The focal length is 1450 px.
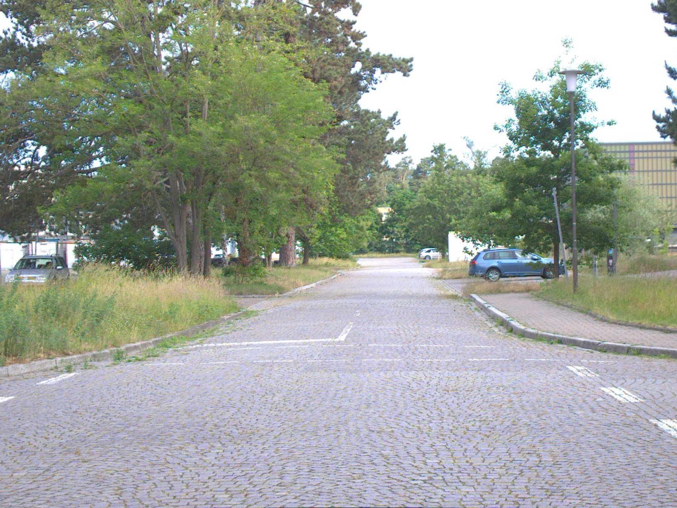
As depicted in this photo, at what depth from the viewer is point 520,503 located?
831 centimetres

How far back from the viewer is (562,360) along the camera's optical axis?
64.3 ft

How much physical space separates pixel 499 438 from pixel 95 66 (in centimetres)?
3852

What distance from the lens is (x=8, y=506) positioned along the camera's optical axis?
28.1 ft

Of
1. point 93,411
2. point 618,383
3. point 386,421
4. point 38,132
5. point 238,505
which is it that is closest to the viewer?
point 238,505

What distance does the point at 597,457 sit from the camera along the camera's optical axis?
992 centimetres

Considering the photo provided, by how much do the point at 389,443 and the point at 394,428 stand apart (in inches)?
40.0

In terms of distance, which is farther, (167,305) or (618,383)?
(167,305)

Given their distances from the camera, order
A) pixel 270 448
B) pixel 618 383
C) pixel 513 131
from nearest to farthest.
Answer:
1. pixel 270 448
2. pixel 618 383
3. pixel 513 131

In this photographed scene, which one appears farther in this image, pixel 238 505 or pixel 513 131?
pixel 513 131

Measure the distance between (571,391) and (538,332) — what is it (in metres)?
10.6

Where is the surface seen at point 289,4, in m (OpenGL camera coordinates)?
(-1.96, 9.87, -57.83)

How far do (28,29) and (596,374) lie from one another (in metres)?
46.3

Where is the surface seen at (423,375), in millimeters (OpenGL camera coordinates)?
(982, -1398, -16797)

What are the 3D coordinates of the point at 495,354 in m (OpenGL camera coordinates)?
(2.23, -1.41, -20.56)

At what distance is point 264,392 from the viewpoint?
49.2 ft

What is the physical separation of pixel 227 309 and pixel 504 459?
23.1 metres

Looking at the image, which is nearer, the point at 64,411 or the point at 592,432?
the point at 592,432

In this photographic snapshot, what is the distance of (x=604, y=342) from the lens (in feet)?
74.2

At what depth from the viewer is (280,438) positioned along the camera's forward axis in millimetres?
11192

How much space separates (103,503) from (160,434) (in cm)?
306

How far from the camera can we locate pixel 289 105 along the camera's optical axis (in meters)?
47.2

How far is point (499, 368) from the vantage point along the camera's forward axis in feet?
58.4
